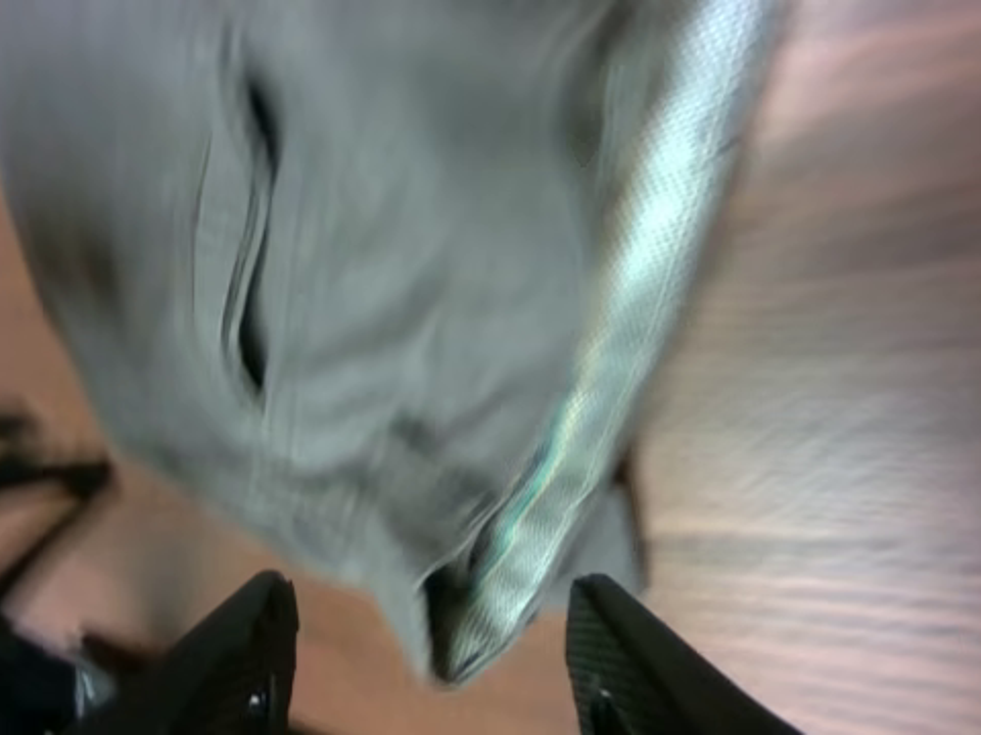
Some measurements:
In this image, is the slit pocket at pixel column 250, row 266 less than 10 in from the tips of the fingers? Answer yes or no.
yes
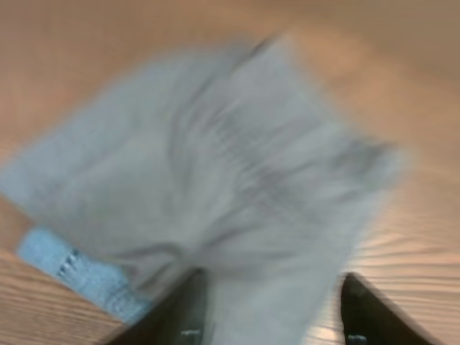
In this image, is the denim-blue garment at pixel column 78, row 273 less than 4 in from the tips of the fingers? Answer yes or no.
no
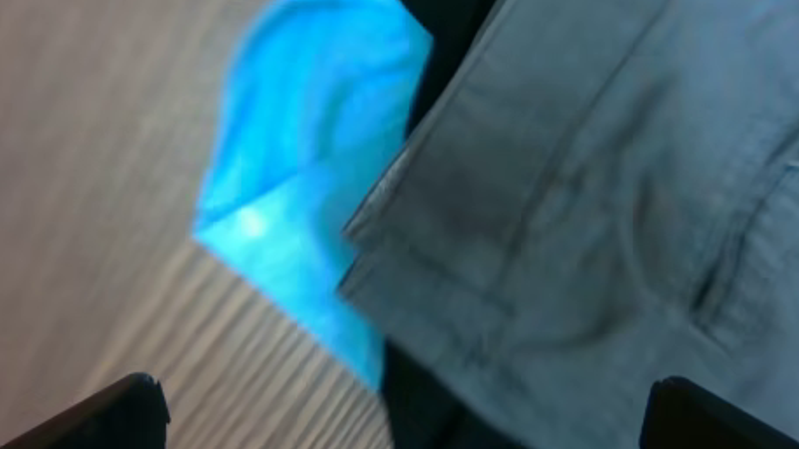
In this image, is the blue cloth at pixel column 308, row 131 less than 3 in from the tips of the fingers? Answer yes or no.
no
